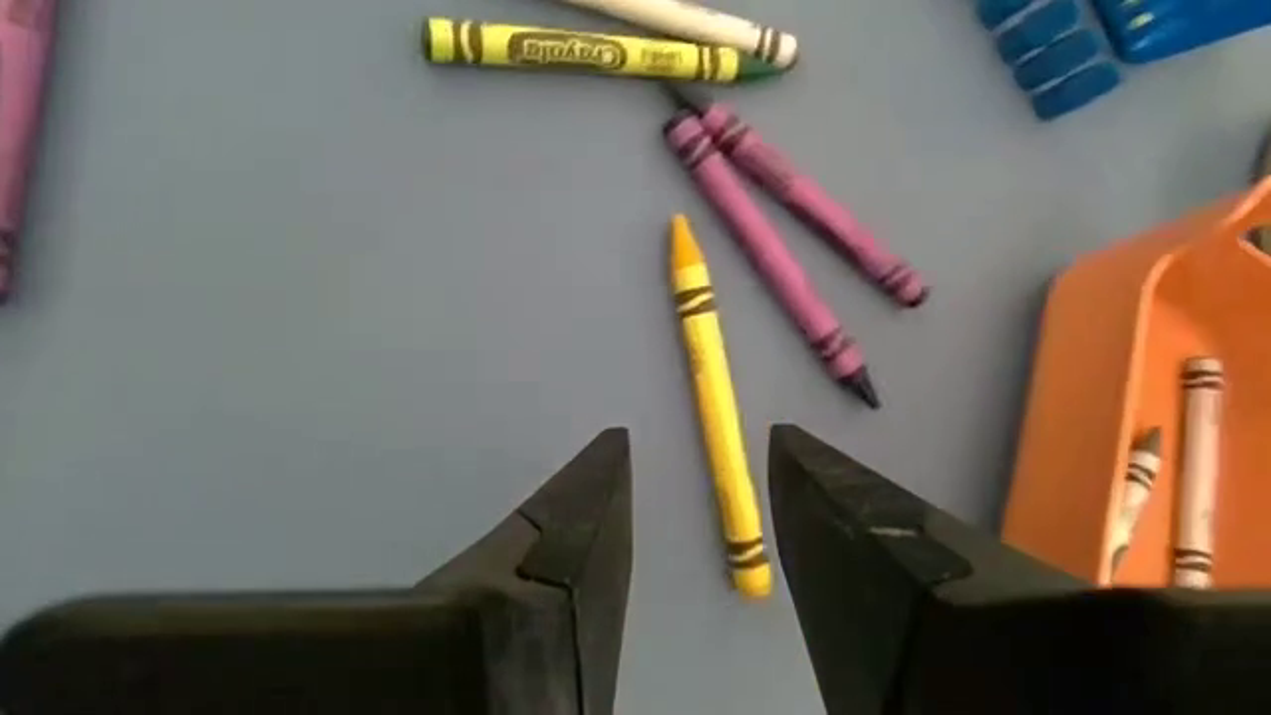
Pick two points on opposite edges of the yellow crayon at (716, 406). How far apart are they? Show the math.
Real size: about 9.3 cm
Endpoints: (678, 214), (755, 596)
Apparent size = sqrt((755 - 678)^2 + (596 - 214)^2) = 390 px
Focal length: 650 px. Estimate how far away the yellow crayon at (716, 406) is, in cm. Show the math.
Depth = focal length * real size / apparent size = 650 * 9.3 / 390 = 15.5 cm
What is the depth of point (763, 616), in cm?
15.6
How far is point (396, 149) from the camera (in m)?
0.14
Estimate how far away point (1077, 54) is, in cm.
20.3
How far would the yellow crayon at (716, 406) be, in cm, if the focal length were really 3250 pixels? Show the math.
Depth = focal length * real size / apparent size = 3250 * 9.3 / 390 = 77.5 cm
